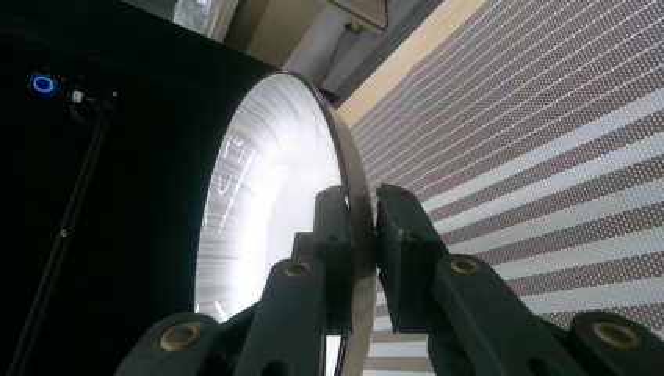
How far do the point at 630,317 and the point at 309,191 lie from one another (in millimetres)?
174

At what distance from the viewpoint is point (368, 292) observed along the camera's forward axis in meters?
0.09

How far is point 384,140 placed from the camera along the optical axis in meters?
0.39

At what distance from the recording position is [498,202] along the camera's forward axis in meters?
0.25

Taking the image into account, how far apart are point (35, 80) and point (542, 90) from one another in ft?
5.00

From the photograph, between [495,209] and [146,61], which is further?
[146,61]

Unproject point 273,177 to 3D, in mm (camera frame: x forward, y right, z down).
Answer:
(205, -35, -6)

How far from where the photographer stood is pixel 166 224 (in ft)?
4.33

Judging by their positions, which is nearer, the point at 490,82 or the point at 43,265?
the point at 490,82

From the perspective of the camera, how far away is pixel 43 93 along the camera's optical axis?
3.882 feet

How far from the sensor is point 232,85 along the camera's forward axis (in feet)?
4.94

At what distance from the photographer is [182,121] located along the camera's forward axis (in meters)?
1.43

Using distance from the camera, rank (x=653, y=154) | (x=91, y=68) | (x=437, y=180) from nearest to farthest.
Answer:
(x=653, y=154), (x=437, y=180), (x=91, y=68)

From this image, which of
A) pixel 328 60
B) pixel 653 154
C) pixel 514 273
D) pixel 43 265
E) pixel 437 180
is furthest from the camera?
pixel 328 60

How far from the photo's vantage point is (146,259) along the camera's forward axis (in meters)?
1.24

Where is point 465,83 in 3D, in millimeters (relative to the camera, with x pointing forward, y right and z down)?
(297, 117, -91)

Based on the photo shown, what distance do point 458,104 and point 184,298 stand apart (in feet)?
4.24

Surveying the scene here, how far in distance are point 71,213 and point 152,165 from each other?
32.1 centimetres

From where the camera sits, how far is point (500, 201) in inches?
9.63

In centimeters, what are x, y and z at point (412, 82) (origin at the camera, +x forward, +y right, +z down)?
(36.2, 8.6, -11.2)

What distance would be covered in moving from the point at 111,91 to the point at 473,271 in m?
1.55

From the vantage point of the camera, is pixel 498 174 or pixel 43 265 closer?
pixel 498 174

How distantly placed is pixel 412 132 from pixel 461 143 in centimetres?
6.6
